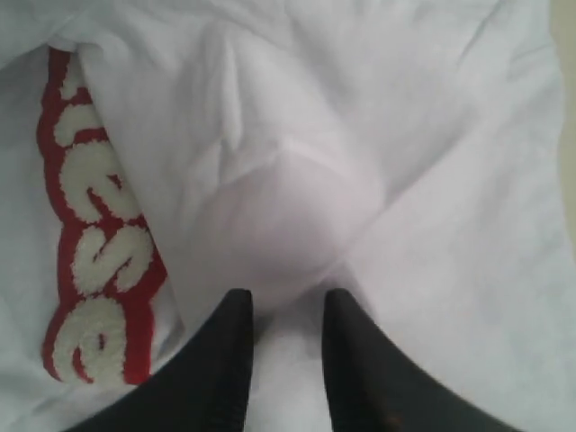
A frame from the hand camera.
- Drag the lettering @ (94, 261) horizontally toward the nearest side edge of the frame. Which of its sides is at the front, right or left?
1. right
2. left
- 2
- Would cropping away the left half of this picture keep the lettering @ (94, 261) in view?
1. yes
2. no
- 2
